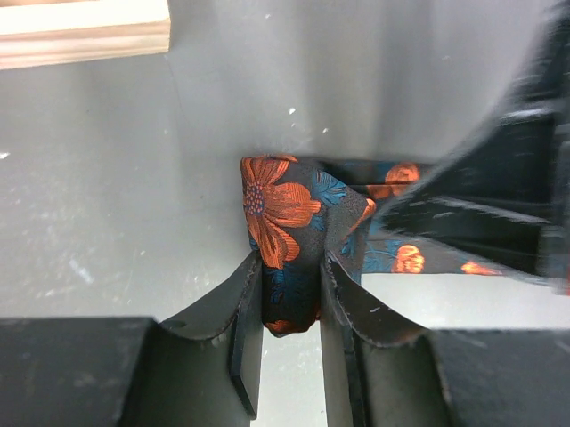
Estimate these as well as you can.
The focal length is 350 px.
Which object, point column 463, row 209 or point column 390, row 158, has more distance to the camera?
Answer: point column 390, row 158
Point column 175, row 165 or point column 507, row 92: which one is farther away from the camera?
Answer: point column 507, row 92
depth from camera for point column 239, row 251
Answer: approximately 18.7 cm
